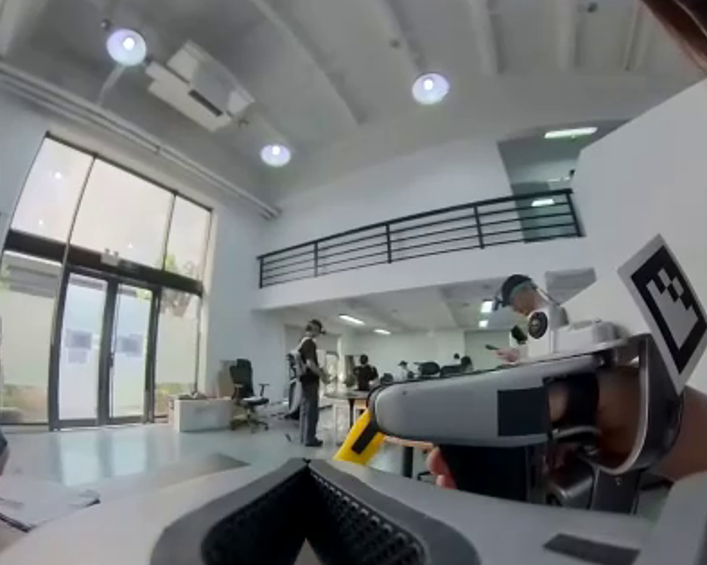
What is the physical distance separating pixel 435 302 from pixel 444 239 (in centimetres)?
121.5

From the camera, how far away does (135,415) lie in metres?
2.920

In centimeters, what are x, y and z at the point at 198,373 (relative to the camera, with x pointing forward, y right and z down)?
(389.6, -259.8, 150.4)

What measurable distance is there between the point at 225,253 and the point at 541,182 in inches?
236.65

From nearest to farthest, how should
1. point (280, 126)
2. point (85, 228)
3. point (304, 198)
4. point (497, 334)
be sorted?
point (85, 228), point (280, 126), point (304, 198), point (497, 334)

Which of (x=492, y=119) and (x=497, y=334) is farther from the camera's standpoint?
(x=497, y=334)

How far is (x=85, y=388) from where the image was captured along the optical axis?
2385 mm

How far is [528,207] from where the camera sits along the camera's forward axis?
12.565ft

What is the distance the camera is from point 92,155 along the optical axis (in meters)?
2.837

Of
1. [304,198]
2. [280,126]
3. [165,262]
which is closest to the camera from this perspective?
[165,262]

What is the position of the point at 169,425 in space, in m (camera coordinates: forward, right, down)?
(3.111, -2.740, 2.124)

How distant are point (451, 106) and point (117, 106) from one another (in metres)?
5.437

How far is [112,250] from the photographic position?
3060mm

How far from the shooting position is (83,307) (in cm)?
260.6

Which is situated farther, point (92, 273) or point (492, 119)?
point (492, 119)

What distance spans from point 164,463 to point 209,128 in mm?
4765

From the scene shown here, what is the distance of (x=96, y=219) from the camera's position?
2873 millimetres

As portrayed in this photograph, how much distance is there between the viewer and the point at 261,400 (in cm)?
367.3

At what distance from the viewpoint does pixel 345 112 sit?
4802mm

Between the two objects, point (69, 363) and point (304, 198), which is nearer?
point (69, 363)

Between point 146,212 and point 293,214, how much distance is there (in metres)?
2.837

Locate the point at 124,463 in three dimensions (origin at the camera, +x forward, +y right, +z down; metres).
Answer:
(1.574, -2.059, 1.617)

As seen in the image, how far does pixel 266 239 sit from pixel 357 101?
3.275 metres
